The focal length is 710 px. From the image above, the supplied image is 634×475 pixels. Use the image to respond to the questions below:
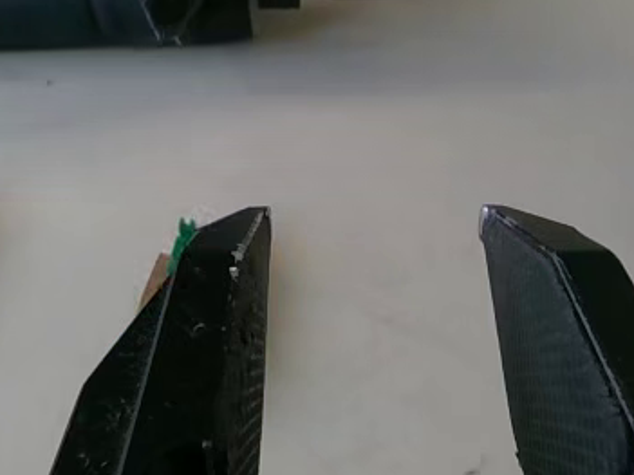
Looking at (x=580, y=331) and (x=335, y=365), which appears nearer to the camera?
(x=580, y=331)

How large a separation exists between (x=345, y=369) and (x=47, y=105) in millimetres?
141

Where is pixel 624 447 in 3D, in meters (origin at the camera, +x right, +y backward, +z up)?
(0.026, -0.062, -0.018)

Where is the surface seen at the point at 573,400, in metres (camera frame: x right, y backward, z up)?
(0.025, -0.071, -0.016)

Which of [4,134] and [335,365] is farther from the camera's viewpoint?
[4,134]

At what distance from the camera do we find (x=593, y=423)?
0.067 m

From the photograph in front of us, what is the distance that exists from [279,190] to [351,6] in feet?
0.314

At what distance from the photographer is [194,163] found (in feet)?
0.752

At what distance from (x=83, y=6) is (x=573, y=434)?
0.220m

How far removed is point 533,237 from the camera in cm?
8.5

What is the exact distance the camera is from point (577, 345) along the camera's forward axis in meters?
0.070

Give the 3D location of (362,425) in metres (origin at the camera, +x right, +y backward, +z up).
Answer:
(0.011, -0.181, -0.046)

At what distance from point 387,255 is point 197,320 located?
143 millimetres

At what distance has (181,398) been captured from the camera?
0.063 metres

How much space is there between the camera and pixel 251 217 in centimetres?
9.0

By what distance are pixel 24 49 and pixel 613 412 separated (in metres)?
0.247

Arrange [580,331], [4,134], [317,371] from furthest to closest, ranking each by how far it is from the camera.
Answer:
[4,134] → [317,371] → [580,331]

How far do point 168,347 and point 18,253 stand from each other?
0.160 m

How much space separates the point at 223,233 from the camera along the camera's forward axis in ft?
0.278

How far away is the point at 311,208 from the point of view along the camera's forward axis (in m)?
0.219

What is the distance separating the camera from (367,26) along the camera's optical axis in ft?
0.879

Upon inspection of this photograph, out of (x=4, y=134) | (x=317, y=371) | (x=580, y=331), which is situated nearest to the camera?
(x=580, y=331)
